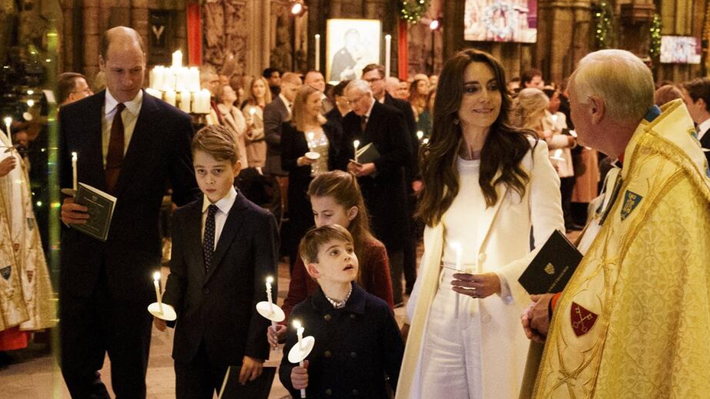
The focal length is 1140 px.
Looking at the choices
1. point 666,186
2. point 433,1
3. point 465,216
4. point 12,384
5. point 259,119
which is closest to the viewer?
point 666,186

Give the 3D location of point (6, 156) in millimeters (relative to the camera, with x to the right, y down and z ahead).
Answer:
(-1586, -197, 5181)

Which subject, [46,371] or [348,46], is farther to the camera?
[348,46]

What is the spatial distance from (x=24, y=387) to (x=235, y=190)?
255 centimetres

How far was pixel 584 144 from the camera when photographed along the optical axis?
10.5 ft

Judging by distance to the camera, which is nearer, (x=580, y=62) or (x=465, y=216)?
(x=580, y=62)

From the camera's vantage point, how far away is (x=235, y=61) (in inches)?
590

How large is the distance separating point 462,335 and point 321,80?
7333 mm

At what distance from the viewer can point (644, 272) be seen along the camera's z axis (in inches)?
109

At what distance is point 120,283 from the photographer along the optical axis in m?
4.74

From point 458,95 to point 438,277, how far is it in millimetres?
635

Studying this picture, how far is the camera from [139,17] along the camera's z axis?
12.7m

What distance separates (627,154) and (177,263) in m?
2.27

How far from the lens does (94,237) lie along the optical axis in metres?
4.72

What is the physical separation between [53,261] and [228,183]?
2.67 feet

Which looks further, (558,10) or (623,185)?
(558,10)

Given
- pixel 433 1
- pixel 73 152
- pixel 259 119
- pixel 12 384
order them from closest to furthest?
pixel 73 152
pixel 12 384
pixel 259 119
pixel 433 1

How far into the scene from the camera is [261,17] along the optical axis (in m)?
17.0

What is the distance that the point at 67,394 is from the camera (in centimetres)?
646

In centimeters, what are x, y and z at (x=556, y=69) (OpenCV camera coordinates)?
(419, -271, 2366)

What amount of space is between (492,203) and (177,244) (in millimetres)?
1452

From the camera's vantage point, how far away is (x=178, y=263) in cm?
465

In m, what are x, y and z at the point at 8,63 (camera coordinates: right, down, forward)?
(-1.30, -0.51, 4.25)
